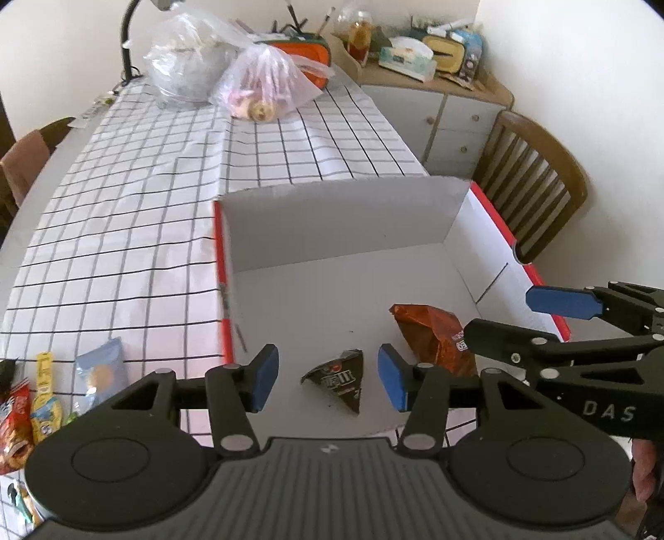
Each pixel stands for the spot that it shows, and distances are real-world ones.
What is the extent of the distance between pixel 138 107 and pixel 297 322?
70.6cm

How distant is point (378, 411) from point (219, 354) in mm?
161

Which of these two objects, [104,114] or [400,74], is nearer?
[104,114]

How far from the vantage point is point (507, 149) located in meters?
0.883

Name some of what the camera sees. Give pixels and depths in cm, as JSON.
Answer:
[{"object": "wooden chair", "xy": [535, 183], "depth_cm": 81.1}, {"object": "white cardboard box", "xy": [332, 224], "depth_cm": 32.3}, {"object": "cluttered cabinet", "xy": [448, 116], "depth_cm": 84.7}, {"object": "orange-brown Oreo packet", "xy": [432, 337], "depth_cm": 25.5}]

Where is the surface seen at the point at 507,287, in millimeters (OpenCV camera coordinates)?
(185, 11, 287)

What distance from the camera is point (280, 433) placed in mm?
248

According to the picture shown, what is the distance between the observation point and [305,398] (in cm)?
26.8

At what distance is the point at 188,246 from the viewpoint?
0.353 meters

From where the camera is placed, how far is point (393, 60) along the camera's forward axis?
2.499 ft

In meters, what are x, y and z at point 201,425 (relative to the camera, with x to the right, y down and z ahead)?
(-0.116, 0.133, 0.240)

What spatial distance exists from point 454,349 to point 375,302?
0.111m

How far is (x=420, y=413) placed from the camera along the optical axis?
70 millimetres

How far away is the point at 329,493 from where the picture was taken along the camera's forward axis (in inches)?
1.81

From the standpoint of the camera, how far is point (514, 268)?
0.891 feet

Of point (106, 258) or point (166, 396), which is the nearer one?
point (166, 396)

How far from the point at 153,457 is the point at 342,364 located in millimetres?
208
